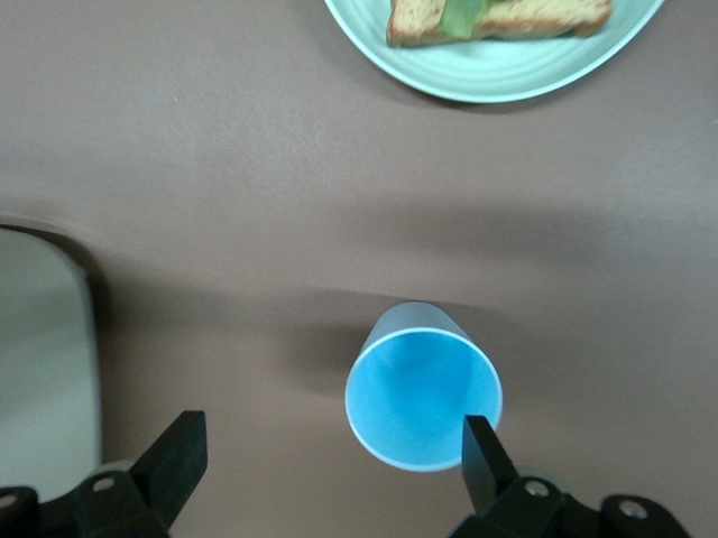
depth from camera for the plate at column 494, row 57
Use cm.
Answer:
The depth is 24.7 centimeters.
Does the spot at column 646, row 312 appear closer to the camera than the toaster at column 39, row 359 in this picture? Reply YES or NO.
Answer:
NO
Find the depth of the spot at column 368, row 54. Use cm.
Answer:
The spot at column 368, row 54 sits about 23.3 centimeters away.
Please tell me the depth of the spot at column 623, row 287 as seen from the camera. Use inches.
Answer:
Close to 11.0 inches.
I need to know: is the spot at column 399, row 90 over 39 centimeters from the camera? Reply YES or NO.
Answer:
NO
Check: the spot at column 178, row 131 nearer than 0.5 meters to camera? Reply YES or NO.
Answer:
YES
